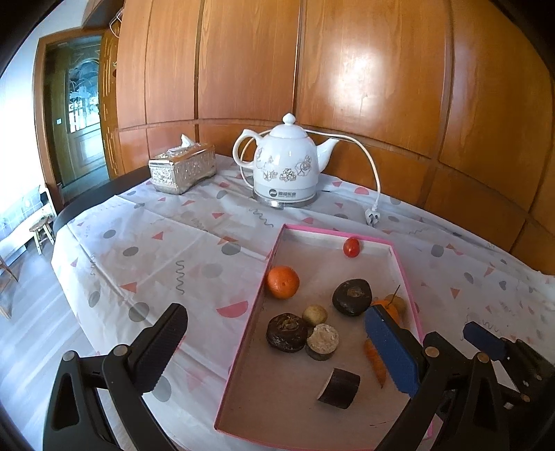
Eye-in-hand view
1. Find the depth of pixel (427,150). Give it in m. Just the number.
0.387
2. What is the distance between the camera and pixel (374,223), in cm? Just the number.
42.2
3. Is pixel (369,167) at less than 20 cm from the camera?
no
